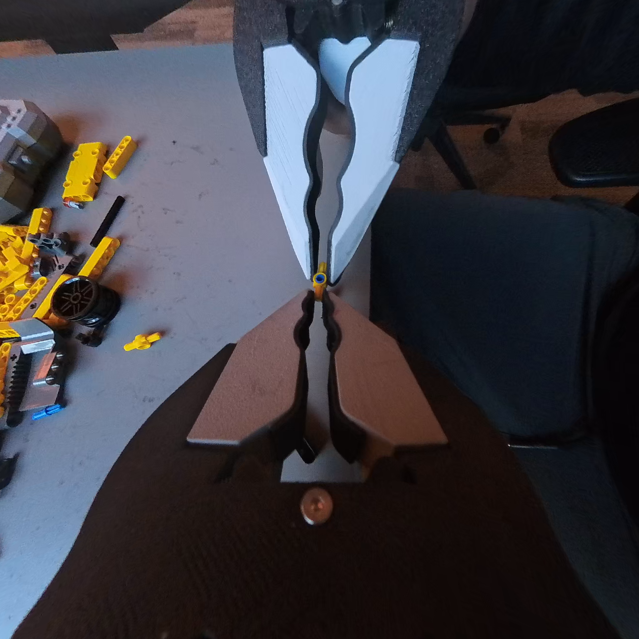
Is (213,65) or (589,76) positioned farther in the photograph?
(213,65)

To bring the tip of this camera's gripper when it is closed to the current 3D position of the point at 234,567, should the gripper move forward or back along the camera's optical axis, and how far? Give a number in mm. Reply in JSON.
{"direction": "back", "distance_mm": 110}

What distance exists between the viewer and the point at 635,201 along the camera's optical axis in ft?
1.09

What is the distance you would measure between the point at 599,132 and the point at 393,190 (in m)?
0.19

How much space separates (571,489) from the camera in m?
0.21

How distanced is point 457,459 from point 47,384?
22.0 cm

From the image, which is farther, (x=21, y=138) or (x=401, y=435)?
(x=21, y=138)

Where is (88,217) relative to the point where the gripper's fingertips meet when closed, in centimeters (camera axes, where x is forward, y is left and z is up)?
(6.5, 18.7, 6.7)

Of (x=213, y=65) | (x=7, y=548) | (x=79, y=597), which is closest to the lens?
(x=79, y=597)

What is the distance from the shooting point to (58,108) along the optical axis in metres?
0.26

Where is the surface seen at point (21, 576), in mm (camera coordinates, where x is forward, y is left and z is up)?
(144, 160, -138)

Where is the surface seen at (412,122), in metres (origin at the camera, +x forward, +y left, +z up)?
(0.110, -0.038, 0.081)

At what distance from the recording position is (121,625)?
38 mm

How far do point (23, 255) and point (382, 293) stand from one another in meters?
0.32

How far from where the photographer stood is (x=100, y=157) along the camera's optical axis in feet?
0.76

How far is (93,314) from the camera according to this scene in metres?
0.17

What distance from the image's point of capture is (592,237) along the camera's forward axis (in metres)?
0.26

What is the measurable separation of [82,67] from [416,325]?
1.468ft

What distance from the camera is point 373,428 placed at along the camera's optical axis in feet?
0.22

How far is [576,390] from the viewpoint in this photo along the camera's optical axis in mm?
228

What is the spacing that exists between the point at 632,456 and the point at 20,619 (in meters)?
0.39

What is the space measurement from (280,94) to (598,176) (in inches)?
11.54

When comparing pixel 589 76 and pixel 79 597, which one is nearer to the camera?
pixel 79 597

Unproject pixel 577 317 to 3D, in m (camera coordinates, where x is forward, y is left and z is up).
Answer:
(0.242, -0.233, 0.002)

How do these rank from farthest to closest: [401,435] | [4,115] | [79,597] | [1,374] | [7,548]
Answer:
[4,115], [1,374], [7,548], [401,435], [79,597]

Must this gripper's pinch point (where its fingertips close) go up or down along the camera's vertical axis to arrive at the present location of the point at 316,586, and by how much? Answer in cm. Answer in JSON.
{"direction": "down", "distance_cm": 5.6}

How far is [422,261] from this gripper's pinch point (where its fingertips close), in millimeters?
186
